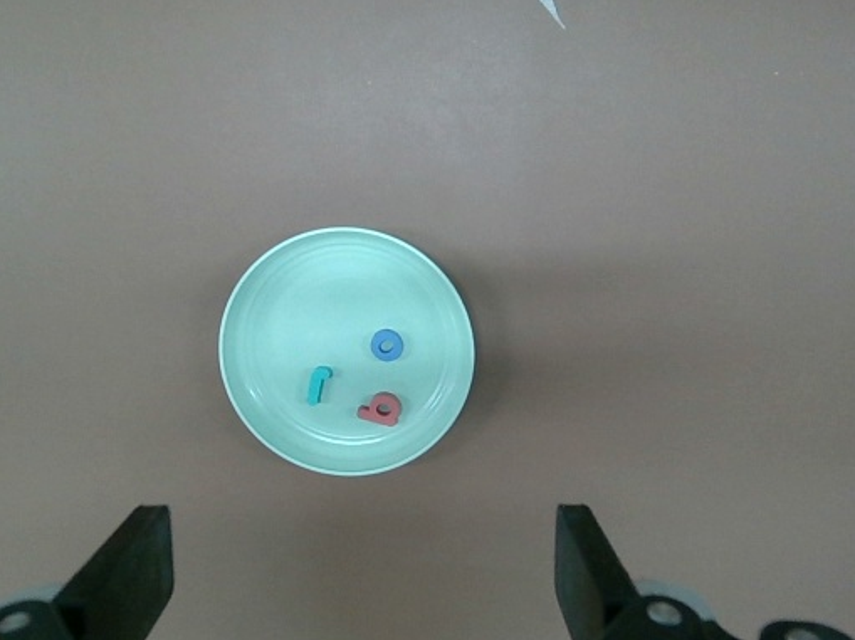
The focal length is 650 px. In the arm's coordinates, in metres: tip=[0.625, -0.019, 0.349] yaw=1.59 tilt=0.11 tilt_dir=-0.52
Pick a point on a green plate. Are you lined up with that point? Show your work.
Green plate: at (309, 306)
Going straight down, the gripper lands at: (417, 272)
Error right in the image ≈ -0.087 m
Error up in the image ≈ -0.027 m
Image right, in the arm's axes = (cos(yaw), sin(yaw)) = (cos(1.59), sin(1.59)) = (-0.019, 1.000)
Image up, in the arm's axes = (-sin(yaw), cos(yaw)) = (-1.000, -0.019)
Move = error right × image right + error up × image up = -0.087 × (-0.019, 1.000) + (-0.027) × (-1.000, -0.019) = (0.029, -0.086) m
New position = tip + move = (0.625, -0.019) + (0.029, -0.086) = (0.654, -0.105) m
Distance to move = √(0.029² + (-0.086)²) = 0.091 m
Lined up (within 0.02 m)? 0.091 ≥ 0.02, so no
